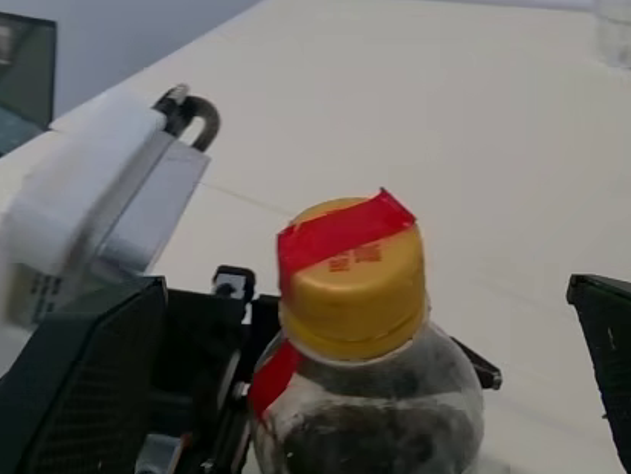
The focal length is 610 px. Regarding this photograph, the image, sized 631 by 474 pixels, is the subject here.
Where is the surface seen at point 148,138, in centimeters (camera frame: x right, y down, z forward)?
(-3.2, -1.9, 11.7)

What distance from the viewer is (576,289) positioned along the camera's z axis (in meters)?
0.102

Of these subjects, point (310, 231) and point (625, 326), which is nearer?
point (625, 326)

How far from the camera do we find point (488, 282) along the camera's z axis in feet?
1.152

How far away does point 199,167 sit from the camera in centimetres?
12.3

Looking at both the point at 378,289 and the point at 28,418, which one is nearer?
the point at 28,418

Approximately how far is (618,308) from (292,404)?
0.228 feet

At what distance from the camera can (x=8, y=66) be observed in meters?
0.814

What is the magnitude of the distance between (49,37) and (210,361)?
0.750 m

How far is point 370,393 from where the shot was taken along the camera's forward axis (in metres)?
0.126

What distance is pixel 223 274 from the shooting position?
19.1 centimetres

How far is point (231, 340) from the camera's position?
0.154 metres

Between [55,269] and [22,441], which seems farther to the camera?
[55,269]

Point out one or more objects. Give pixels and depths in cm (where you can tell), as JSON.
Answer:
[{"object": "small stubby clear plastic bottle", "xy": [364, 401]}, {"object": "yellow cap", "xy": [353, 282], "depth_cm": 10.8}]

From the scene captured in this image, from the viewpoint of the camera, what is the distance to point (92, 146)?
113mm

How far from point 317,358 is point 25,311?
58mm

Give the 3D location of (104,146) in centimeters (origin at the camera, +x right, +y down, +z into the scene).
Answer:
(-4.0, -1.7, 11.3)
